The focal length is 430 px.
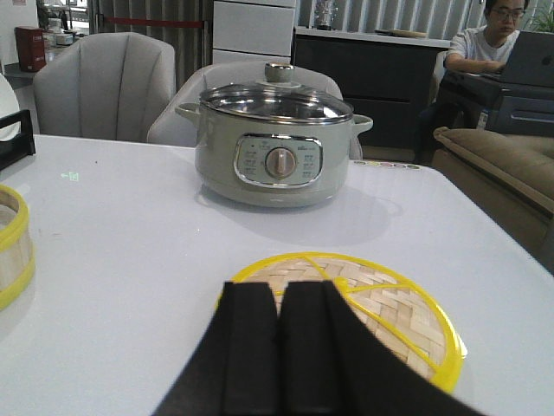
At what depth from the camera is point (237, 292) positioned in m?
0.111

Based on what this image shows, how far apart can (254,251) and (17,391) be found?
10.86 inches

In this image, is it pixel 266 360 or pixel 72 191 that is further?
pixel 72 191

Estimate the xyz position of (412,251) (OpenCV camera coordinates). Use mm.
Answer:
(180, 70, 557)

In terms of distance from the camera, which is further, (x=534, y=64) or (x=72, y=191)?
(x=534, y=64)

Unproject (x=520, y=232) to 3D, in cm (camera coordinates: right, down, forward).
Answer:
(70.2, 9.9, 122.5)

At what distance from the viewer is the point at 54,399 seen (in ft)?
1.001

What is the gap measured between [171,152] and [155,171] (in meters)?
0.110

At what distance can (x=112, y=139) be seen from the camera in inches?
60.26

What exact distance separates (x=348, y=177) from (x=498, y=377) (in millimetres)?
481

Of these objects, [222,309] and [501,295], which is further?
[501,295]

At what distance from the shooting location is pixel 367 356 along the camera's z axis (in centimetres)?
8.3

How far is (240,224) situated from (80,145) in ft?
1.420

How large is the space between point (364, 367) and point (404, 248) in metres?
0.510

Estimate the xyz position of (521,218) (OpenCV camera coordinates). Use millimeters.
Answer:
(709, 60, 1232)

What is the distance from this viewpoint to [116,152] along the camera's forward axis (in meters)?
0.818

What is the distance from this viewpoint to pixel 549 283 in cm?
51.4

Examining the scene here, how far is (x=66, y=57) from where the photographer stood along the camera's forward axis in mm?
1421

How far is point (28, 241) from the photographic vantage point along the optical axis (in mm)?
434

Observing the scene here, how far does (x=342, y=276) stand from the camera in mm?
422

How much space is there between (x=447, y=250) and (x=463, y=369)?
22.2 centimetres

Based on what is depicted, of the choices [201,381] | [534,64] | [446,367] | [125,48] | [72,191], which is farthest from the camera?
[534,64]

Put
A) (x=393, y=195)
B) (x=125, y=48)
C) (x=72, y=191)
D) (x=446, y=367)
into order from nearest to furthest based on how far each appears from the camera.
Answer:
(x=446, y=367) < (x=72, y=191) < (x=393, y=195) < (x=125, y=48)
